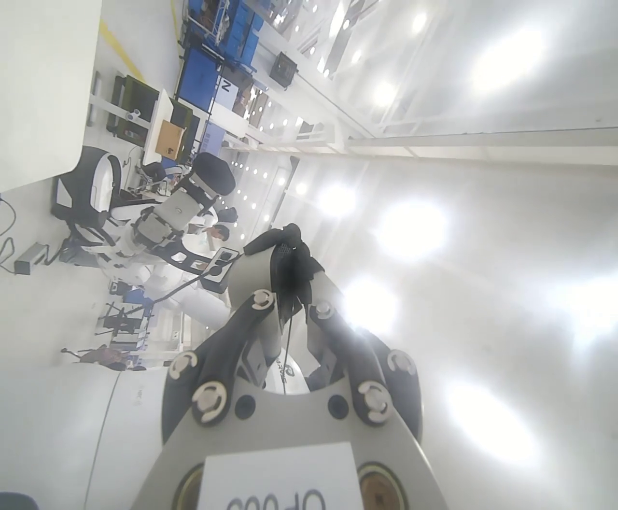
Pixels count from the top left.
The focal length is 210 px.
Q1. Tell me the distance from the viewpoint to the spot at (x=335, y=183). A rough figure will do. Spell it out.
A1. four hundred thirteen centimetres

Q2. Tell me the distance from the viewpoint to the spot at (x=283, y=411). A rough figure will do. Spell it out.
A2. six centimetres

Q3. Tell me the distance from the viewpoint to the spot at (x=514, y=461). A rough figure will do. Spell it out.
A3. one hundred forty-seven centimetres

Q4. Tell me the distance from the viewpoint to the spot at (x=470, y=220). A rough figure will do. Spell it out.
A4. two hundred eighteen centimetres

